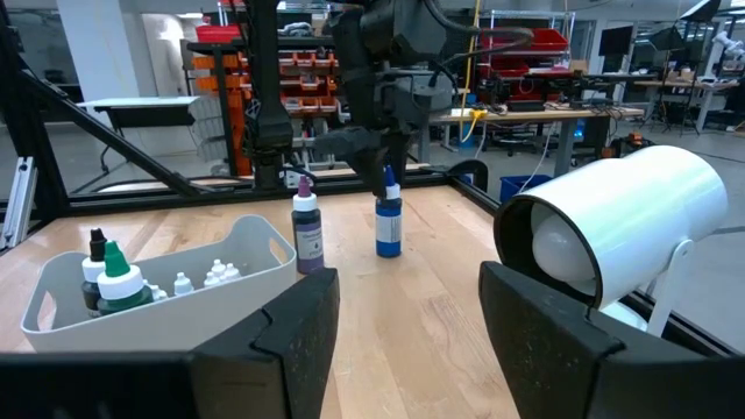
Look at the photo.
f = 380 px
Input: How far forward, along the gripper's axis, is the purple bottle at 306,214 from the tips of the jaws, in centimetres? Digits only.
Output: 31.3
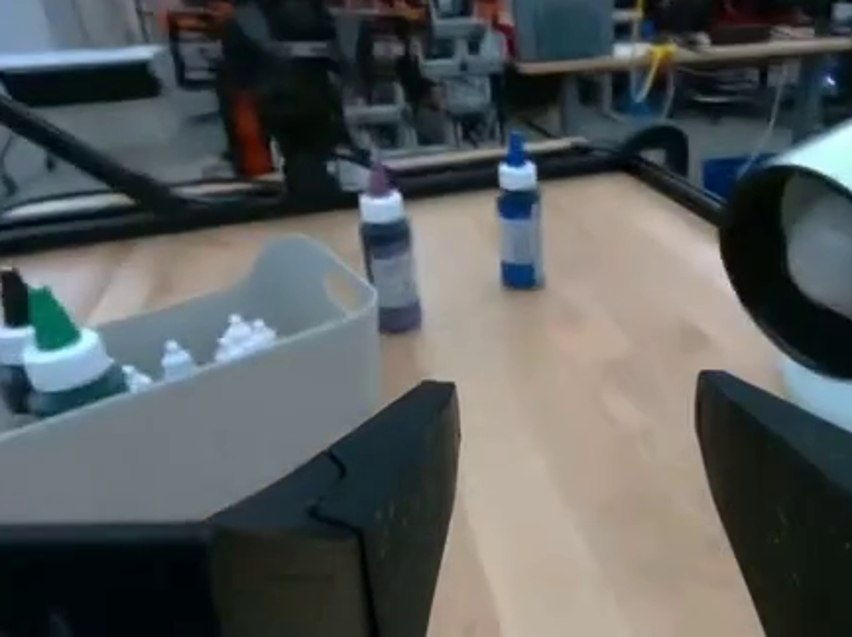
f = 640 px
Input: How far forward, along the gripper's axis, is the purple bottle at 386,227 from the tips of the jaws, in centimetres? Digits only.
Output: 31.1
